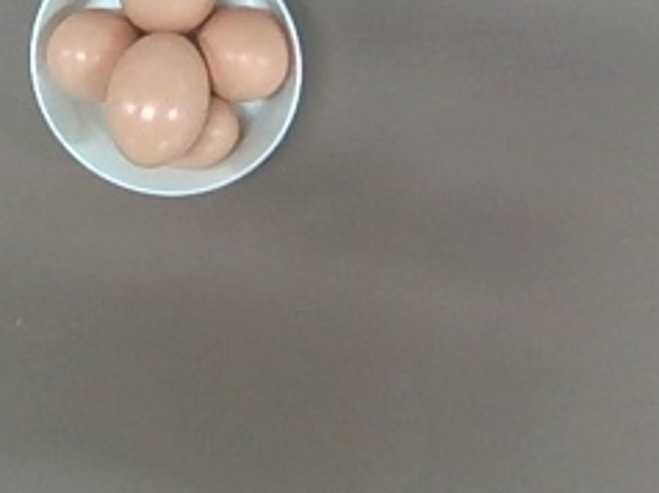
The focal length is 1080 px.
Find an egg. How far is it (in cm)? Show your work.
Position in the image: (159, 90)
Edges: (157, 34), (157, 164)
Apparent size = 164 − 34 = 130 px
True size ≈ 5.5 cm
Distance from the camera = focal length × true size / apparent size = 1080 × 5.5 / 130 = 45.7 cm
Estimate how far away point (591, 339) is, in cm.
55.8
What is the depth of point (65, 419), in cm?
57.5
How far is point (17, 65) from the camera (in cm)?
51.6
